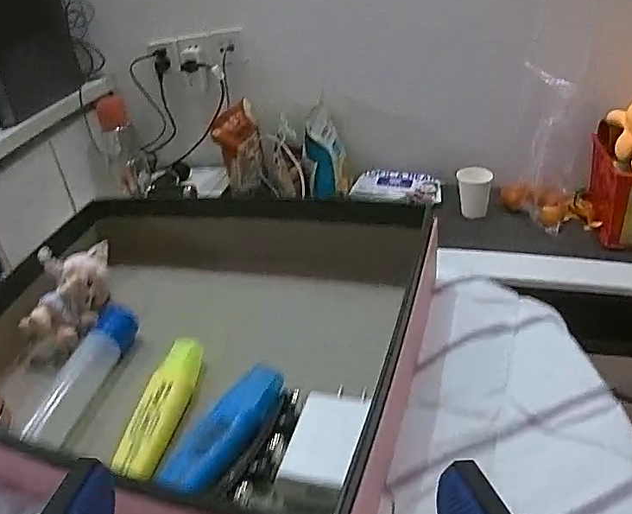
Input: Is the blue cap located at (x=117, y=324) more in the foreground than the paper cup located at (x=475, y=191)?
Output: yes
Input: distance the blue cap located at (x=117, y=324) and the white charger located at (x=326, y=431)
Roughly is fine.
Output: That's roughly 16 cm.
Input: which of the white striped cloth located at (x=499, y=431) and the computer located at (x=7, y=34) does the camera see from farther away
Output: I'd go with the computer.
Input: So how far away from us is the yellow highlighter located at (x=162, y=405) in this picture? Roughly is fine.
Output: Roughly 27 cm.
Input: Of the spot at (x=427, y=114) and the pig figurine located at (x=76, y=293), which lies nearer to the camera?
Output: The closer one is the pig figurine located at (x=76, y=293).
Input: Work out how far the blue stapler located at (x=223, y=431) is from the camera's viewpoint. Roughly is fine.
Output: Close to 25 cm.
